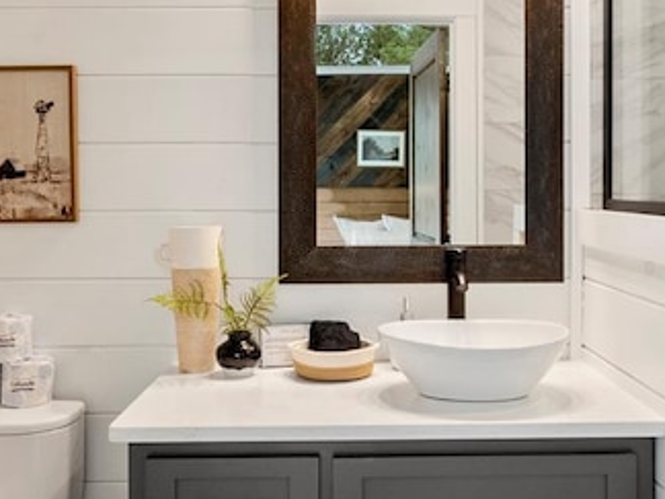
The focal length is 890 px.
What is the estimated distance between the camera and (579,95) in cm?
211

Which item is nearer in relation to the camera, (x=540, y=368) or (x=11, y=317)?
(x=540, y=368)

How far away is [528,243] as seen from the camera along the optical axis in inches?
85.6

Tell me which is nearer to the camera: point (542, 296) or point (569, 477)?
point (569, 477)

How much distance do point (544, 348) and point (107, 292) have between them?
3.58 feet

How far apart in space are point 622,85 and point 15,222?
1.47 metres

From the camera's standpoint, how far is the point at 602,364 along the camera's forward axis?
204 cm

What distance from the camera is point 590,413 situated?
5.57 feet

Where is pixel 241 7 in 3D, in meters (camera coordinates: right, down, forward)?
(-0.22, -0.59, 2.15)

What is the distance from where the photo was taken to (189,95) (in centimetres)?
217

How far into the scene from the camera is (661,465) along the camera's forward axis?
1.65 meters

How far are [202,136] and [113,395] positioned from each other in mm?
674

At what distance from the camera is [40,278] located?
2.22m

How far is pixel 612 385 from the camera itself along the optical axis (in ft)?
6.34

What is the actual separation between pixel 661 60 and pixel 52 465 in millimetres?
1585

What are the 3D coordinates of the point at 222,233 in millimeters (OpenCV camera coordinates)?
(-268, -42, 2195)

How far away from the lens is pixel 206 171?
2.19 m

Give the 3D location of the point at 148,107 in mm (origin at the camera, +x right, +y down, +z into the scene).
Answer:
(-449, -349, 2179)

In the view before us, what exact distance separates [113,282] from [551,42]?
48.2 inches

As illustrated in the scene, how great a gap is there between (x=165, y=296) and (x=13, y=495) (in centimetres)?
54
